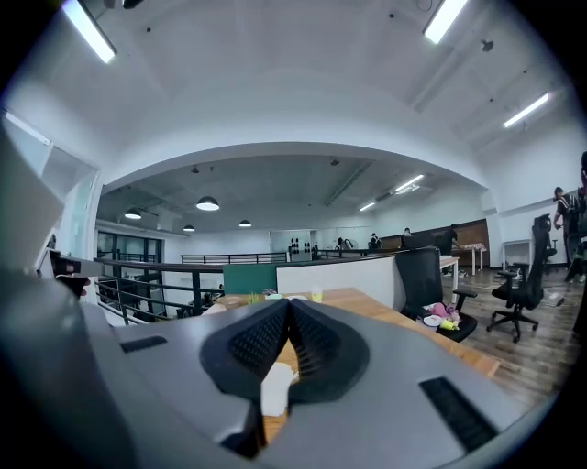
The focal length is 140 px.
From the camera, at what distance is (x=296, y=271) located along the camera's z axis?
1.020m

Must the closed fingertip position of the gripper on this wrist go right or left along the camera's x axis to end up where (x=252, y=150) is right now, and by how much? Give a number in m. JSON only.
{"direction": "left", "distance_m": 0.406}

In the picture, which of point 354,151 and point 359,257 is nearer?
point 359,257

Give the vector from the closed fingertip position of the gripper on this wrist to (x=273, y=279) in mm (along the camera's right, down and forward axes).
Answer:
(-135, 327, 939)

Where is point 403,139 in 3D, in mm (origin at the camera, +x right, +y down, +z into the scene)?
(1527, -1265, 1373)

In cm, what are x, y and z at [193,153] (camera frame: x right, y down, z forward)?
(-106.0, -85.0, 119.1)

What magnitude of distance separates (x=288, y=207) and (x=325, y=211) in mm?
1490

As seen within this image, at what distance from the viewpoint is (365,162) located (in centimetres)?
319.7

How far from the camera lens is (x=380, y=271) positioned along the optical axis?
1.057 m

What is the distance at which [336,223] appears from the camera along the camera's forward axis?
214.55 inches

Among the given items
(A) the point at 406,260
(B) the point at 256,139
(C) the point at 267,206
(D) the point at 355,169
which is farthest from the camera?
(C) the point at 267,206

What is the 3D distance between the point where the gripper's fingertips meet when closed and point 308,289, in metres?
0.987

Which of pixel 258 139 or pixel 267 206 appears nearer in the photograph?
pixel 258 139

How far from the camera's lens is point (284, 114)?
1265 mm

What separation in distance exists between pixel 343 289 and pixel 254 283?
27.38 inches

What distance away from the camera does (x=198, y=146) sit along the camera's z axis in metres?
1.186

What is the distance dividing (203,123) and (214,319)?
202.9 centimetres

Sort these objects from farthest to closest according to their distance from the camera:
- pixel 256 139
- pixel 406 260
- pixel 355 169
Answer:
pixel 355 169
pixel 256 139
pixel 406 260

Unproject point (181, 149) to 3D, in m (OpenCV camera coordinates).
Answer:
(-1.255, -0.932, 1.176)

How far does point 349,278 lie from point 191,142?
2.127m

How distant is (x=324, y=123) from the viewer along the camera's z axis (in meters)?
1.289

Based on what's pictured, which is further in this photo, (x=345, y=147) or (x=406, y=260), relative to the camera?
(x=345, y=147)

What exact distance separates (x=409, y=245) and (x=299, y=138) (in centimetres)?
147.2

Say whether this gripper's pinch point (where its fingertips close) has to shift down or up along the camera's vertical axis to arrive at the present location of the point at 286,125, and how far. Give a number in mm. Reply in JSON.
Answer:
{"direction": "up", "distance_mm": 1192}

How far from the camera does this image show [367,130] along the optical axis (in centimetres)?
133.0

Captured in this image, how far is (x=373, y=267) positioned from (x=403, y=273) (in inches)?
11.73

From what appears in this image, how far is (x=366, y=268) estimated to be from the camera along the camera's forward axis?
1.054 meters
